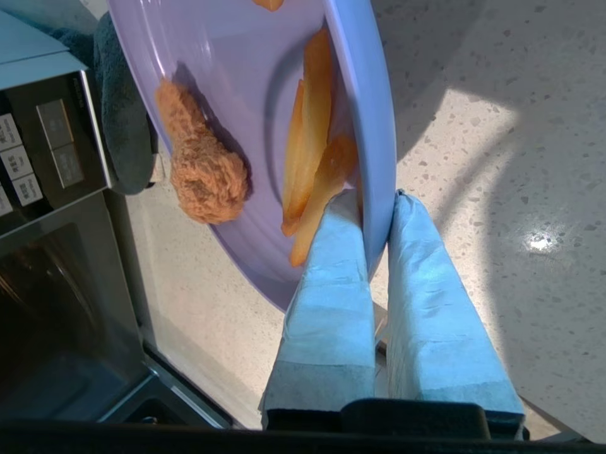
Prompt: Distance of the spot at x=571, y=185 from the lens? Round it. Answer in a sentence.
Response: Looking through the camera, the spot at x=571, y=185 is about 17 cm away.

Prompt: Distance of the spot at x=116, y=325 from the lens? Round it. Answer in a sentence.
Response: Looking through the camera, the spot at x=116, y=325 is about 51 cm away.

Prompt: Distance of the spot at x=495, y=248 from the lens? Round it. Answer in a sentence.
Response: Looking through the camera, the spot at x=495, y=248 is about 21 cm away.

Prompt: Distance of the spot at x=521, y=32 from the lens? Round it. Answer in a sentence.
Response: Looking through the camera, the spot at x=521, y=32 is about 15 cm away.

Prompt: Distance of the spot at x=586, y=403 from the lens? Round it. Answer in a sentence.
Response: Looking through the camera, the spot at x=586, y=403 is about 22 cm away.

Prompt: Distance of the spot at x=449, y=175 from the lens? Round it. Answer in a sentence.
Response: Looking through the camera, the spot at x=449, y=175 is about 20 cm away.

